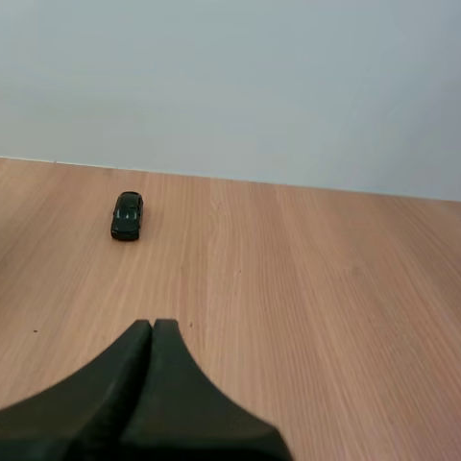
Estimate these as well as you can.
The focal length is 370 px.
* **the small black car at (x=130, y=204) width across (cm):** 3
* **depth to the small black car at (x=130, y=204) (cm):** 38
